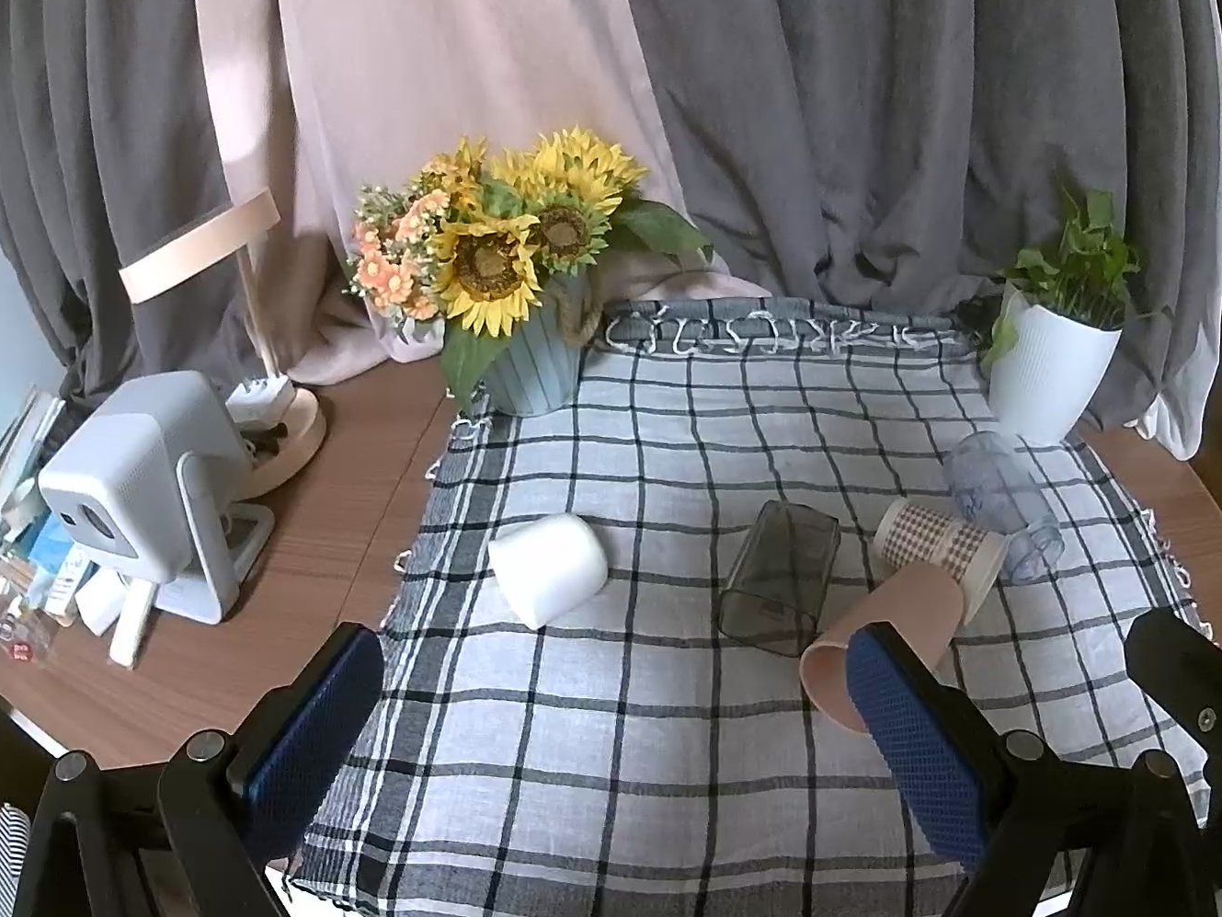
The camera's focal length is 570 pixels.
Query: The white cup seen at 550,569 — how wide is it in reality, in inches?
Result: I'd put it at 3.0 in.
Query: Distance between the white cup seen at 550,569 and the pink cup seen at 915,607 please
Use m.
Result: Just about 0.238 m.
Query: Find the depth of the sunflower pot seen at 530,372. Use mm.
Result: About 543 mm from the camera.
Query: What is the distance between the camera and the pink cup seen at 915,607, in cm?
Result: Around 30.7 cm.
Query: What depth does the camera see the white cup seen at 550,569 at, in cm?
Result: It's about 36.9 cm away.
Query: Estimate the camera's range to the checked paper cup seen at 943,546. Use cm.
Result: The depth is 34.4 cm.
